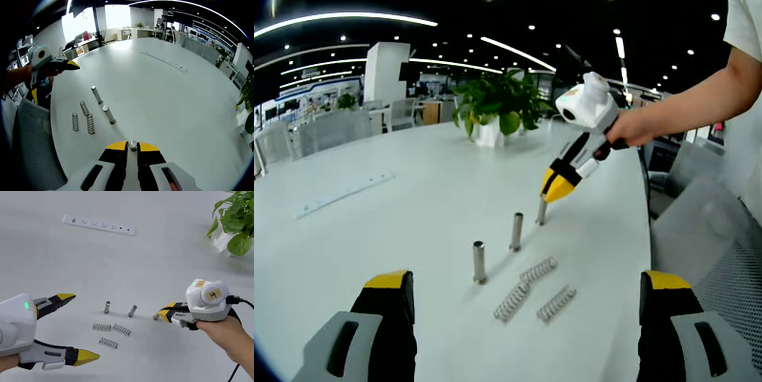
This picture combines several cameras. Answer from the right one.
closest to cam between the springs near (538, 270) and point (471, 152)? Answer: The springs near (538, 270)
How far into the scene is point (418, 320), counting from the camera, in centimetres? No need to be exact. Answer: About 16 cm
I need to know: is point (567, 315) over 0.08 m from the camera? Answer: Yes
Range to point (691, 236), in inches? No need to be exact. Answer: About 9 in
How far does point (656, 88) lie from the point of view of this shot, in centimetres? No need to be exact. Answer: About 453 cm
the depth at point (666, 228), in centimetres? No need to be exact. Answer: About 29 cm
